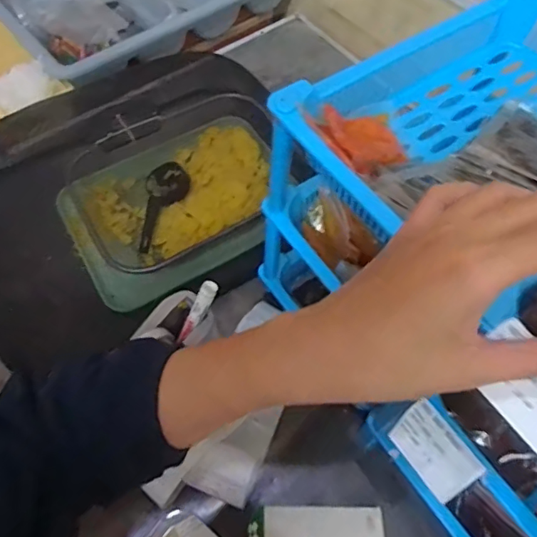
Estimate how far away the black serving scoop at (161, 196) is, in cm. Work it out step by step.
Edges: (188, 175), (138, 250)
Physical span ~ 12.0 cm
Span in pixels = sqrt((188 - 138)**2 + (250 - 175)**2) = 90 px
Focal length ~ 520 px
Distance = focal length * physical span / span in pixels = 520 * 12.0 / 90 = 69.3 cm
